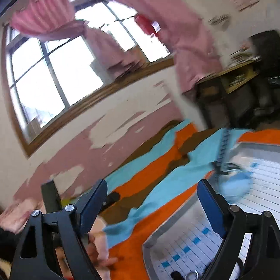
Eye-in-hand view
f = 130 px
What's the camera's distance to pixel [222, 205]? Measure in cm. 6.6 cm.
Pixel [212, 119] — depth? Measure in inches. 40.5 in.
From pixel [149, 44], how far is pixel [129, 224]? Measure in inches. 50.2 in.
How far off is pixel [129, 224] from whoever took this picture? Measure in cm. 32.9 cm.
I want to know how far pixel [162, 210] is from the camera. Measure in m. 0.240 m.
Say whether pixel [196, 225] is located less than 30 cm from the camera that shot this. Yes.
